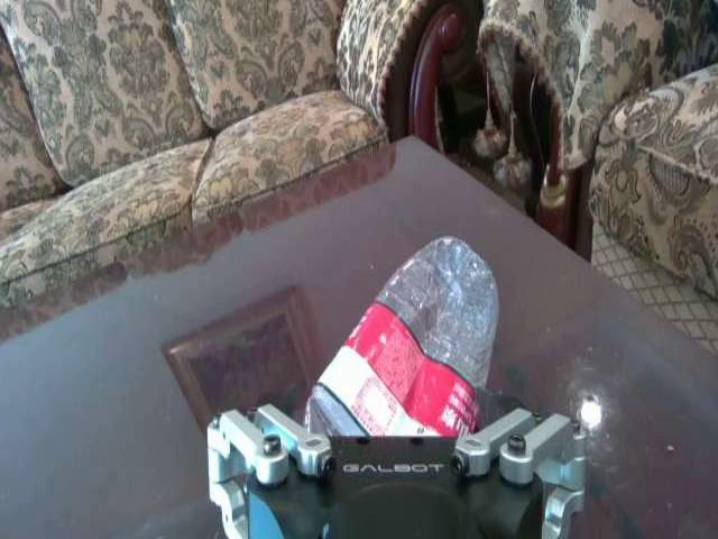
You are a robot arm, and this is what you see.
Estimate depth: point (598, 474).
About 18.4 centimetres
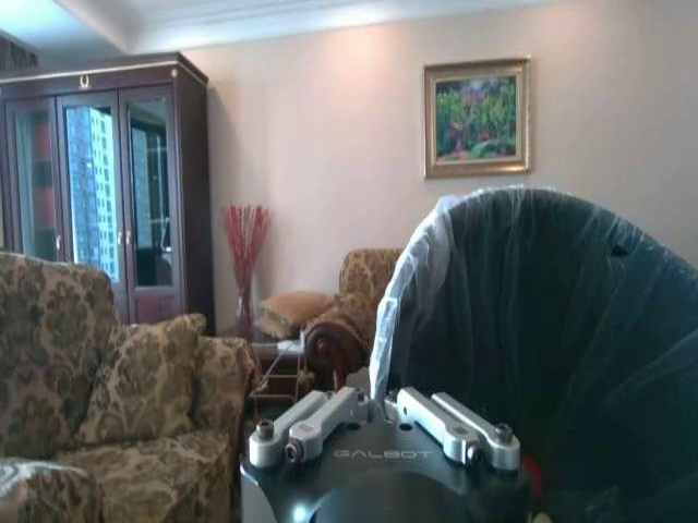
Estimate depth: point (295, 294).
About 255.3 centimetres
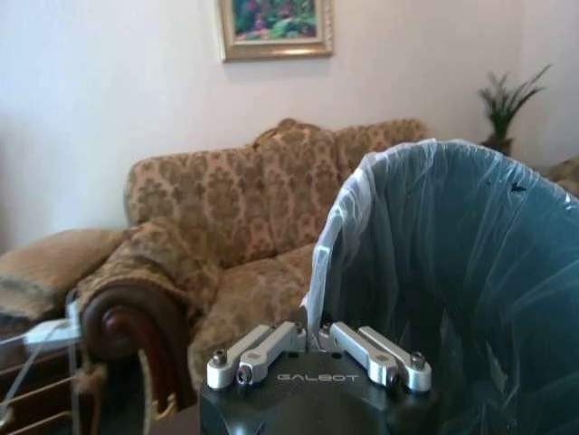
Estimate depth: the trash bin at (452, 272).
About 28.1 centimetres
